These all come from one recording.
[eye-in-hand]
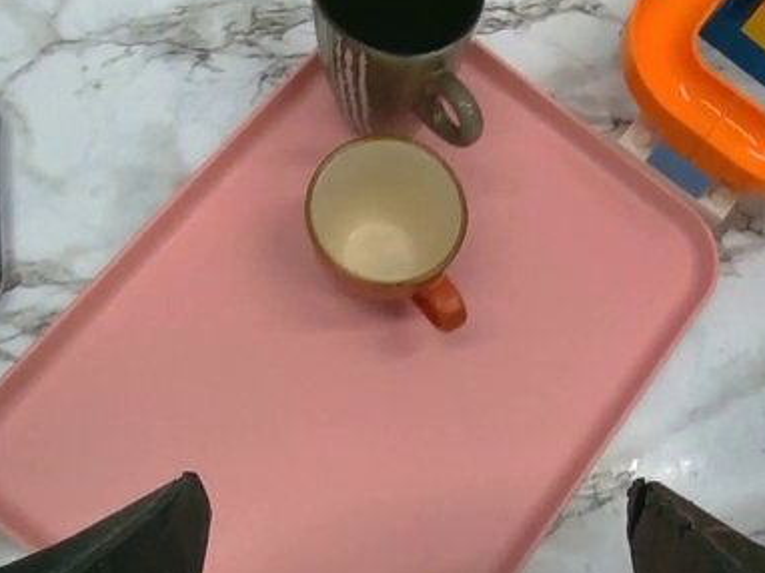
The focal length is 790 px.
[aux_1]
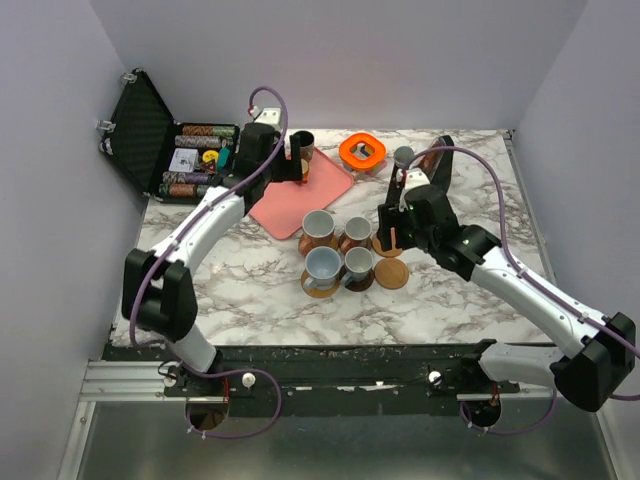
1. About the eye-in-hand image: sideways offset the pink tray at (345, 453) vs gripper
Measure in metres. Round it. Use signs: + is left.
+0.04
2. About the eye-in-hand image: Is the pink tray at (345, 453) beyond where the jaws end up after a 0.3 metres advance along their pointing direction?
no
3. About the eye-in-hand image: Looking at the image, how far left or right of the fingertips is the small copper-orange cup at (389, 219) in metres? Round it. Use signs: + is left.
+0.02
